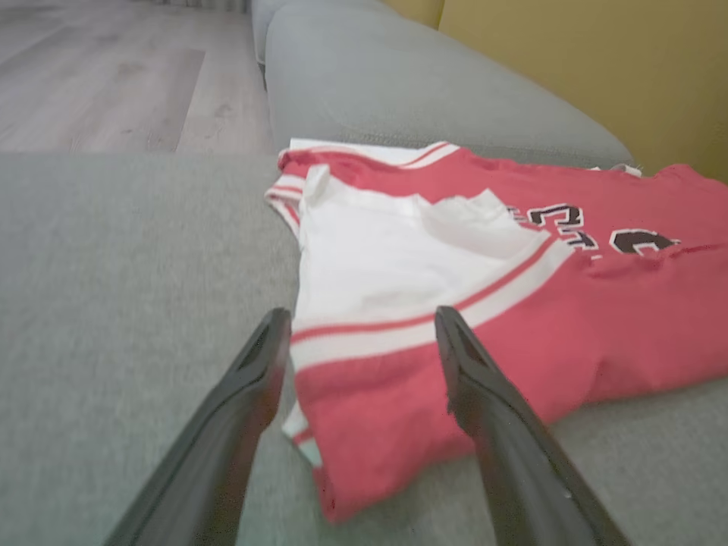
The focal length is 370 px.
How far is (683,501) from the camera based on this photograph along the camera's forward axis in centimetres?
11.9

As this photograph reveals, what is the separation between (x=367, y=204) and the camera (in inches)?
8.23

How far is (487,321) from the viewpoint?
0.496 ft

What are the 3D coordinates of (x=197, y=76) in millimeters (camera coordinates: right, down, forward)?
(-697, -822, 1552)

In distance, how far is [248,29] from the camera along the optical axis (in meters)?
2.439

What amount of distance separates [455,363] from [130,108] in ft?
4.849

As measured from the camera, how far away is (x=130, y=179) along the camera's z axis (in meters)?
0.222

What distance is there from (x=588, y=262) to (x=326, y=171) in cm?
15.0

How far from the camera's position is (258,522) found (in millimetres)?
96

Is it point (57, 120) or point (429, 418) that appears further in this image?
point (57, 120)

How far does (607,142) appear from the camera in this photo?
0.597 m

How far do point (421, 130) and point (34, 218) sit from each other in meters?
0.422

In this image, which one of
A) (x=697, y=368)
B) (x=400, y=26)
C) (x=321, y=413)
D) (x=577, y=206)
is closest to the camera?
(x=321, y=413)

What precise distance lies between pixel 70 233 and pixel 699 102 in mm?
819

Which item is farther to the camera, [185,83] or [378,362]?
[185,83]

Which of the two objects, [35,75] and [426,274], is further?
[35,75]

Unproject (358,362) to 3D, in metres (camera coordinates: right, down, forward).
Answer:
(-0.002, 0.030, 0.121)

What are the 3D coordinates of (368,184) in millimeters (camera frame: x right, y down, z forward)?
(3, -56, 236)

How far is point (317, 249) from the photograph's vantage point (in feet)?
0.564

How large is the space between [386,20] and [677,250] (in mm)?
1044

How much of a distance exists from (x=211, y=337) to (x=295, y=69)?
2.326 feet

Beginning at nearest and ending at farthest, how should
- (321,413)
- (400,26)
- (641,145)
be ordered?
(321,413), (641,145), (400,26)

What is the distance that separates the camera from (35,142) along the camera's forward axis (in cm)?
95.1
